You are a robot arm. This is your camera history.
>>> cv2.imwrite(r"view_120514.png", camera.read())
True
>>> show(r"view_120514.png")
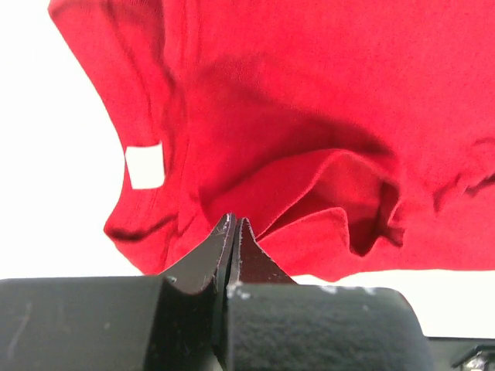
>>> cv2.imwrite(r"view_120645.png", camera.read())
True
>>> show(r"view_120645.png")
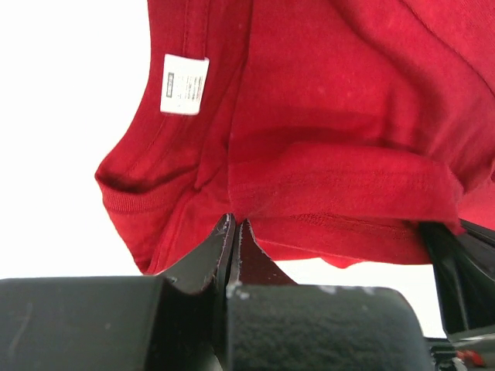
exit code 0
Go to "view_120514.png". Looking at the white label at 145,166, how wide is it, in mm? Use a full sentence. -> The white label at 145,166 measures 22 mm across.
